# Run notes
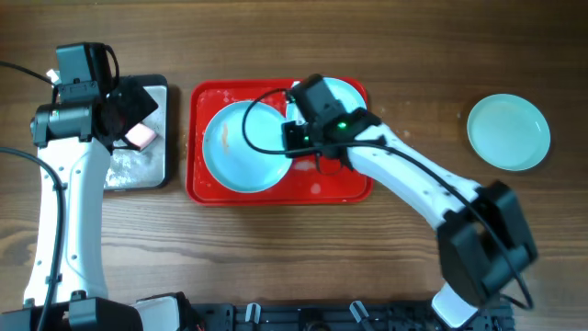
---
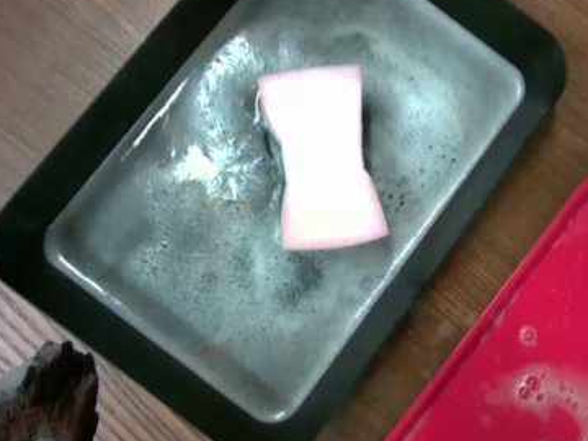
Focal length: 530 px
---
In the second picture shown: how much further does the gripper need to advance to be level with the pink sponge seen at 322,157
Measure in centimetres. 18.3 centimeters
